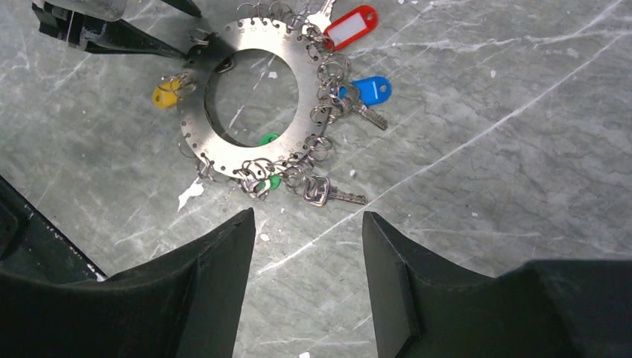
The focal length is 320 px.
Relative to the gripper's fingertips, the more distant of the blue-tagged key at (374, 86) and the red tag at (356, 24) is the red tag.
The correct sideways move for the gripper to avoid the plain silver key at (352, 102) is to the left.
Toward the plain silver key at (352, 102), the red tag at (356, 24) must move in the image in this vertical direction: down.
